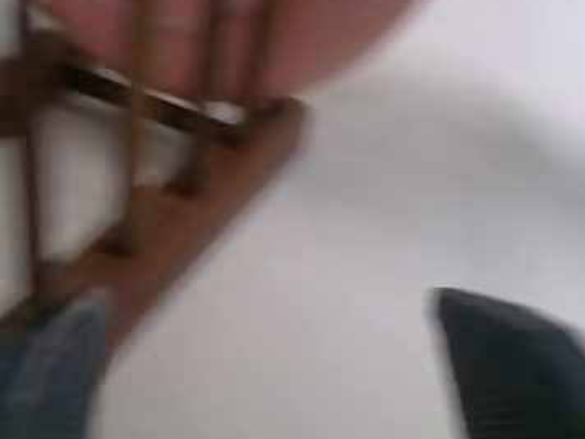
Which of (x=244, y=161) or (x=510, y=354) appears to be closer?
(x=510, y=354)

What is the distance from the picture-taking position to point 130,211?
0.171m

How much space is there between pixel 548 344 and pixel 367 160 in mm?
201

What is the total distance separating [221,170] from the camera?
22.4 centimetres

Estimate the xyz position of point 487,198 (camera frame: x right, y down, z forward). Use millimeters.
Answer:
(77, -8, 273)

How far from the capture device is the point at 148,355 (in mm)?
172

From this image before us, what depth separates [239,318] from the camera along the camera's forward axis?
191 mm

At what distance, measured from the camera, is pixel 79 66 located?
273 mm

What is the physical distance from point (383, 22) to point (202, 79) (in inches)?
2.98

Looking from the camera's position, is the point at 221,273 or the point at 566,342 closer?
the point at 566,342

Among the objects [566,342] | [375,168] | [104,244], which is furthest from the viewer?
[375,168]

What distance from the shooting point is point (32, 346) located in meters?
0.076

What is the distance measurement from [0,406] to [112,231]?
0.115 meters

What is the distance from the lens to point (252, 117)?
237mm

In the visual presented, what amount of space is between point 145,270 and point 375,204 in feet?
0.350

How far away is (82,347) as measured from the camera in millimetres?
87

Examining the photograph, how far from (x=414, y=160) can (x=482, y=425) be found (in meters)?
0.203

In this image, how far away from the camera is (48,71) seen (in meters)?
0.267

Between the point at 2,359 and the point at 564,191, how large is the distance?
265mm

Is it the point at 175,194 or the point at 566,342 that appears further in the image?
the point at 175,194

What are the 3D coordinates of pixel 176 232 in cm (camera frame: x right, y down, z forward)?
(-3.5, 0.4, 19.4)

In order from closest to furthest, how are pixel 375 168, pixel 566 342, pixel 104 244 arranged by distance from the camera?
pixel 566 342 < pixel 104 244 < pixel 375 168

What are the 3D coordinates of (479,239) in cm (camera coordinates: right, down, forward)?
(6.8, 0.8, 24.9)
